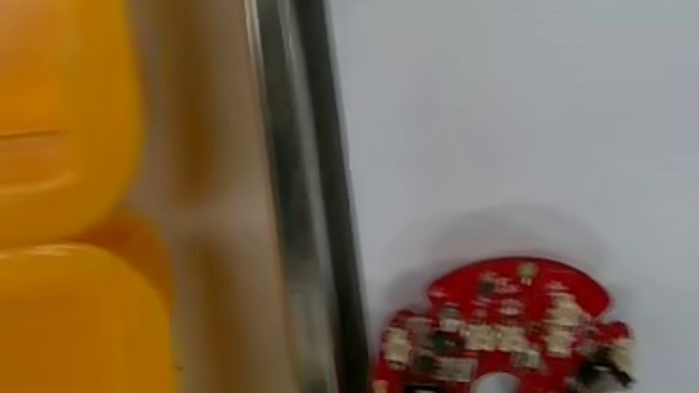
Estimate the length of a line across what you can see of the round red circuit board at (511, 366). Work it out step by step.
Physical size ≈ 9.0 cm
Edges: (372, 366), (632, 366)
Apparent size = 632 - 372 = 260 px
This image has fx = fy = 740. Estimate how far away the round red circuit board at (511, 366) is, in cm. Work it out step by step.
Depth = focal length · physical size / apparent size = 740 · 9.0 / 260 = 25.6 cm
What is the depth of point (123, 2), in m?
0.173
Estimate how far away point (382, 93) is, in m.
0.245
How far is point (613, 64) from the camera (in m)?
0.252
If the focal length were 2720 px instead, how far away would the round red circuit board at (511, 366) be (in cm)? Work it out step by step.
Depth = focal length · physical size / apparent size = 2720 · 9.0 / 260 = 94.2 cm
